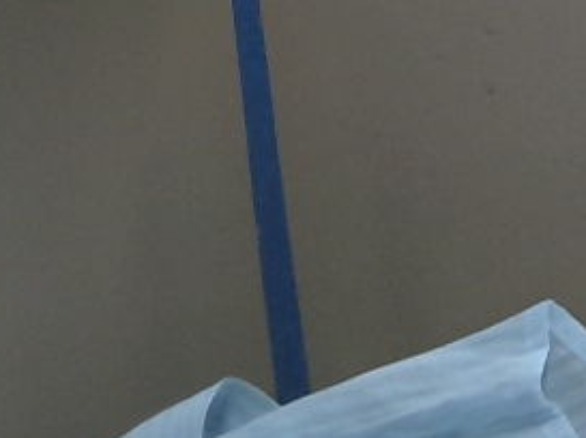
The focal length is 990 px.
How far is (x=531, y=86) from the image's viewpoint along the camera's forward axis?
0.29m

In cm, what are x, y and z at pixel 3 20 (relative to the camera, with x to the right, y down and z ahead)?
(-10.8, -7.5, 38.3)

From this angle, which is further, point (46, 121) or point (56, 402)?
point (46, 121)

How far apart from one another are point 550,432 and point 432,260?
0.189 ft

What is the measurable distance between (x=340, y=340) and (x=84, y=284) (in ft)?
0.29

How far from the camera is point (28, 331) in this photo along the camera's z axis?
1.060ft

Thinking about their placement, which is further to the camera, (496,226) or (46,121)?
(46,121)

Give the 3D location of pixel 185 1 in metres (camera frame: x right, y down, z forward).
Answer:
(-0.038, -0.077, 0.351)

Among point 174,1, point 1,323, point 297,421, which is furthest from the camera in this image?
point 174,1

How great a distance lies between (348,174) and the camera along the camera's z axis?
11.79 inches

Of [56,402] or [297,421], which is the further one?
[56,402]

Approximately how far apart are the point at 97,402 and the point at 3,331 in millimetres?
44

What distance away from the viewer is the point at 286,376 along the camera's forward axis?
0.932 feet

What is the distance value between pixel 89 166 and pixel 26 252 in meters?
0.03

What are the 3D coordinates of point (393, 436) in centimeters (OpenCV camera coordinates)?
(2.6, 5.5, 25.8)

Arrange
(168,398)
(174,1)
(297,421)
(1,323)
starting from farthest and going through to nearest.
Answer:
(174,1) > (1,323) > (168,398) > (297,421)

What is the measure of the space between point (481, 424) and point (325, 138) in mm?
101

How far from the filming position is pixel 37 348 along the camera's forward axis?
0.32 metres

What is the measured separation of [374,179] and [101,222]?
0.300ft

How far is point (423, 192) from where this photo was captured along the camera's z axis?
0.943 feet

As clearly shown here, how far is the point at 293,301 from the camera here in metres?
0.29

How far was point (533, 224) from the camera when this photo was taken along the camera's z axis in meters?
0.27

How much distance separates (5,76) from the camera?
37.0cm
